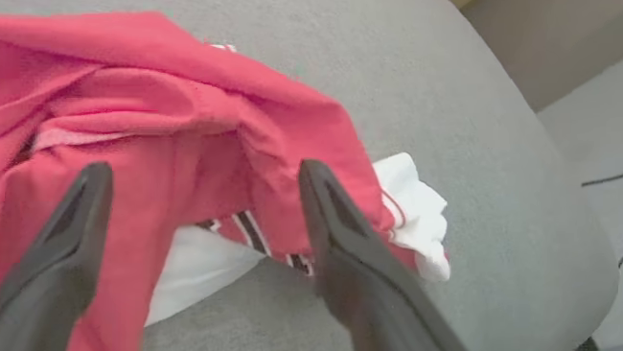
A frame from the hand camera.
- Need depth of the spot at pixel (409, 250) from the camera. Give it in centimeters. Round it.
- 27 cm
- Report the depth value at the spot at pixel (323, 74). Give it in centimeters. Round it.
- 37 cm
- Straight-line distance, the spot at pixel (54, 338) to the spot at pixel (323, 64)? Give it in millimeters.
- 330 mm
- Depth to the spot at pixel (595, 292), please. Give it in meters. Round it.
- 0.57 m
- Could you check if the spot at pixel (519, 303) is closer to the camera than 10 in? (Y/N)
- N
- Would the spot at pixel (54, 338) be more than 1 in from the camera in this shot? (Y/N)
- Y
